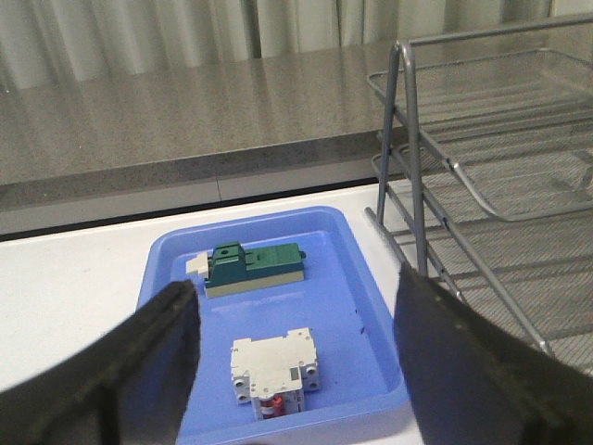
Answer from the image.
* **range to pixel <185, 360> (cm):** 10
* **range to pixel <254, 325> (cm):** 50
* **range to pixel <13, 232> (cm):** 71
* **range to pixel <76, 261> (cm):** 65
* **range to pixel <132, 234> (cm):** 69
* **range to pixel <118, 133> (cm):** 81
